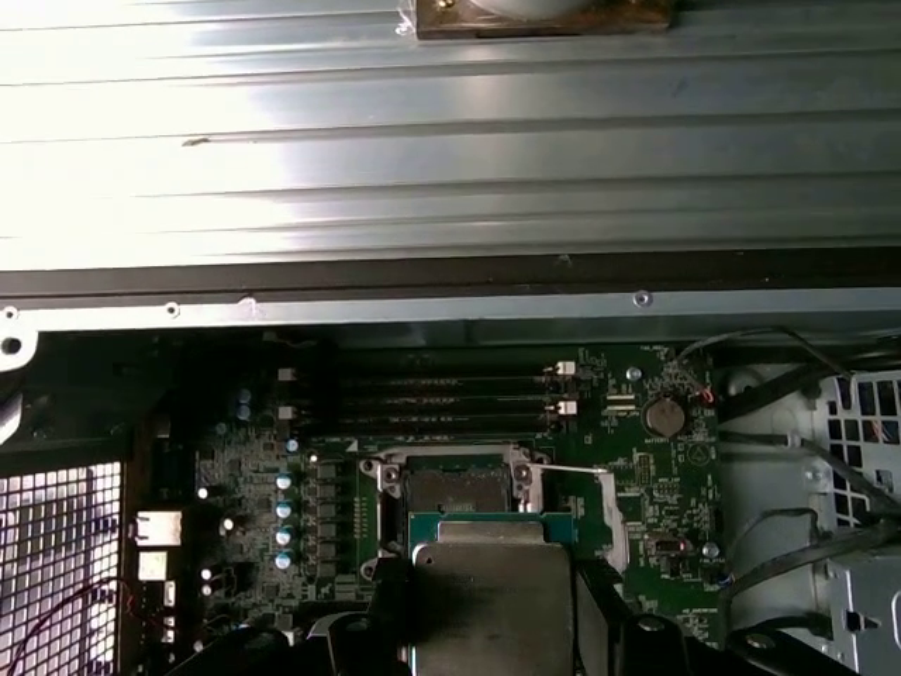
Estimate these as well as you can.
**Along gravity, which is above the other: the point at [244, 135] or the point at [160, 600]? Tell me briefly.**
The point at [160, 600] is higher.

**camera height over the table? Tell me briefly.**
It's 33.3 centimetres up.

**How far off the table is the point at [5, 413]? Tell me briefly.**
It's 15.8 centimetres up.

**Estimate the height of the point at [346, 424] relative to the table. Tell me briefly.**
Its height is 2.5 centimetres.

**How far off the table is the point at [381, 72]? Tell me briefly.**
It's 0.0 centimetres up.

